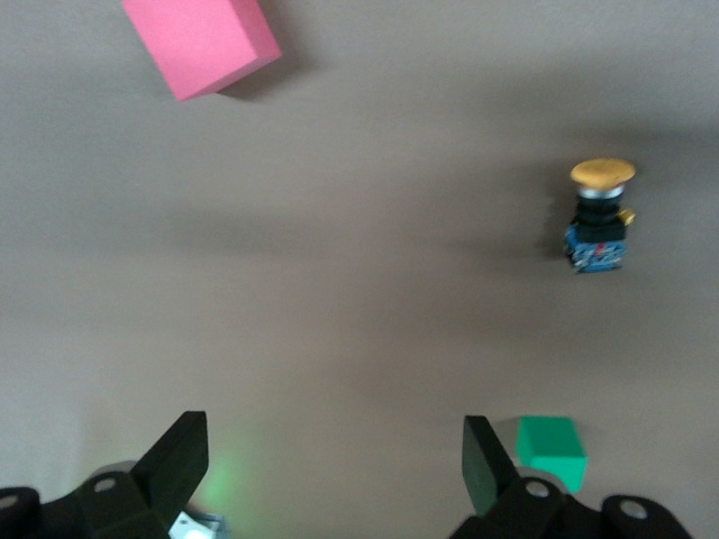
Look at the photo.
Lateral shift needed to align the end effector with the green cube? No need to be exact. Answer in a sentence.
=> My estimate is 0.19 metres right.
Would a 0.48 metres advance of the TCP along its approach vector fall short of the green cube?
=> no
